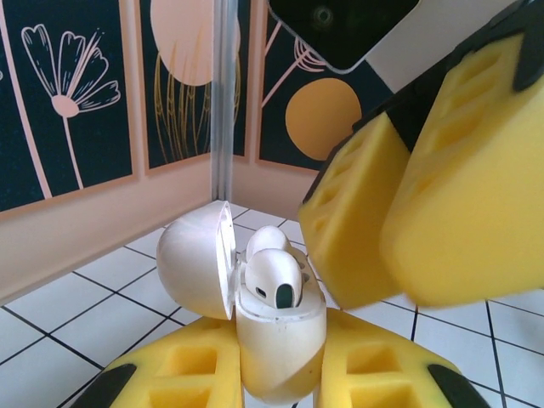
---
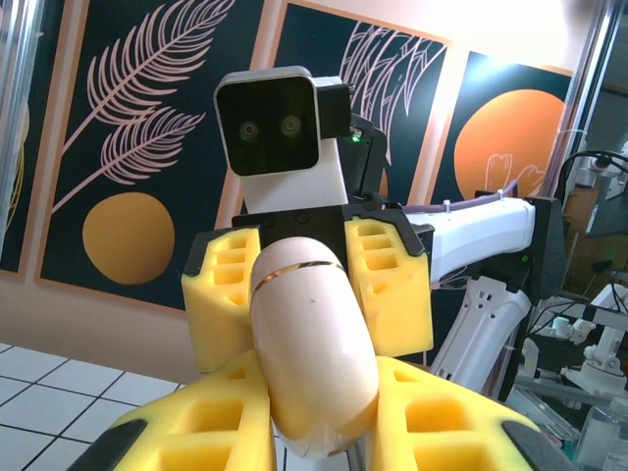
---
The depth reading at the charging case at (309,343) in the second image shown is 7 centimetres.
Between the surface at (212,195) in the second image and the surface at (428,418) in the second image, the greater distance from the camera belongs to the surface at (212,195) in the second image.
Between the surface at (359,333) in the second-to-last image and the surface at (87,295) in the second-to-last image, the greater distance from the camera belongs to the surface at (87,295) in the second-to-last image.
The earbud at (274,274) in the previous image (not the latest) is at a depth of 7 centimetres.
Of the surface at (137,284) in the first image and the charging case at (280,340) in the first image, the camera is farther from the surface at (137,284) in the first image.
